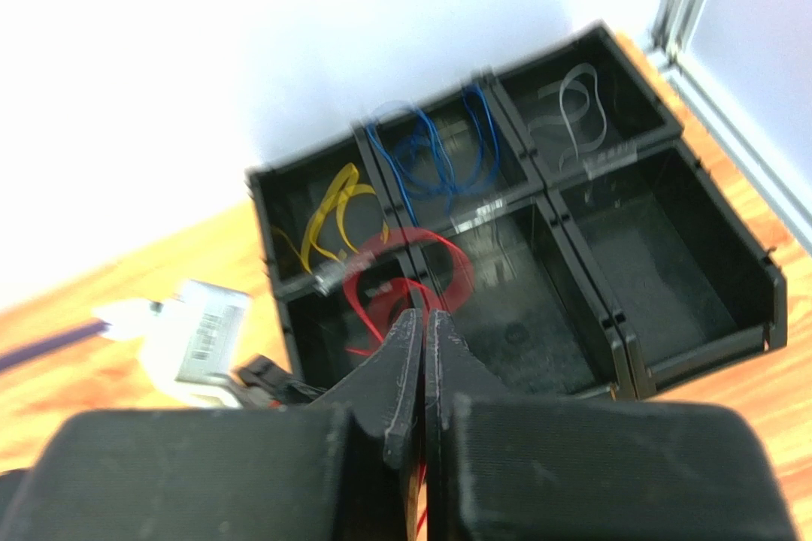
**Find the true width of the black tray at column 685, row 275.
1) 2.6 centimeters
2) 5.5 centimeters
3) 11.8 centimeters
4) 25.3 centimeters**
3

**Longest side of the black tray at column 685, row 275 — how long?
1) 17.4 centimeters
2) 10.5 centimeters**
1

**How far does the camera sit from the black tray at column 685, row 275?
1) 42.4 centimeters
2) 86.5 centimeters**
1

